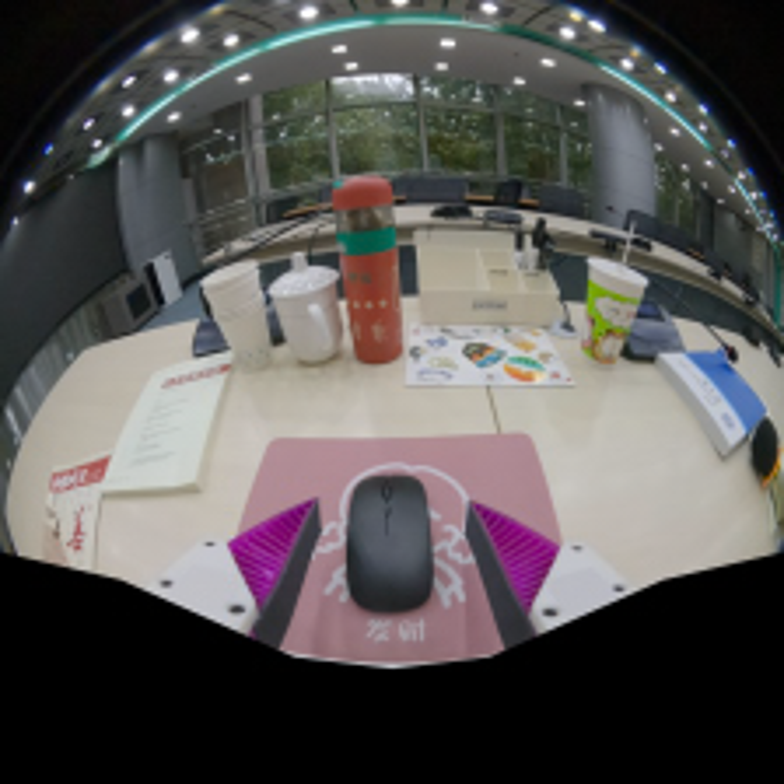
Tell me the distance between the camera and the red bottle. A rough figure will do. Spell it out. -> Two hundred seventy-one millimetres.
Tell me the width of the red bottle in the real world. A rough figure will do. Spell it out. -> Fifty-eight millimetres.
